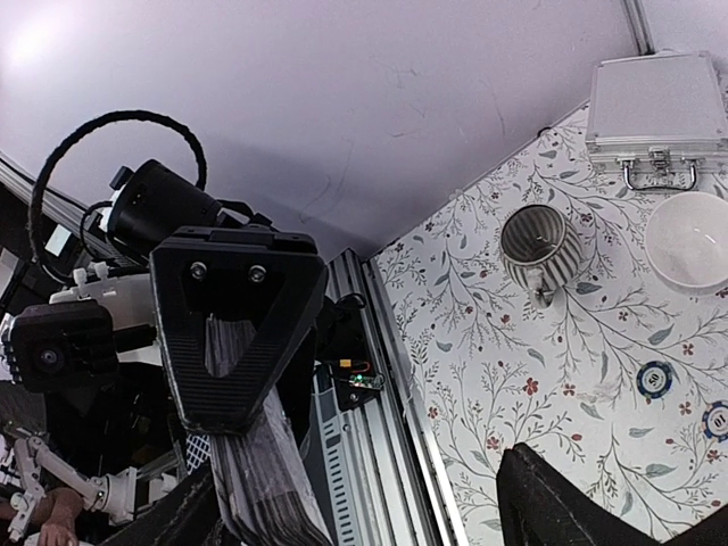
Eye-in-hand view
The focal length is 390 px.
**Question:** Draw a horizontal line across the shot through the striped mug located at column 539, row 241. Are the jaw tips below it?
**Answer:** Yes

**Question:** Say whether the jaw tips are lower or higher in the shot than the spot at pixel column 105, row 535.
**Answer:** Higher

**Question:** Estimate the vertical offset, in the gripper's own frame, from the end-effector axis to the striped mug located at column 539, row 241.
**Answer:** Down by 2.7 in

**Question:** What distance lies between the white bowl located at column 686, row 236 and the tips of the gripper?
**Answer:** 17.1 in

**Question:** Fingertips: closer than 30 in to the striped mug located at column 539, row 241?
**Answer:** Yes

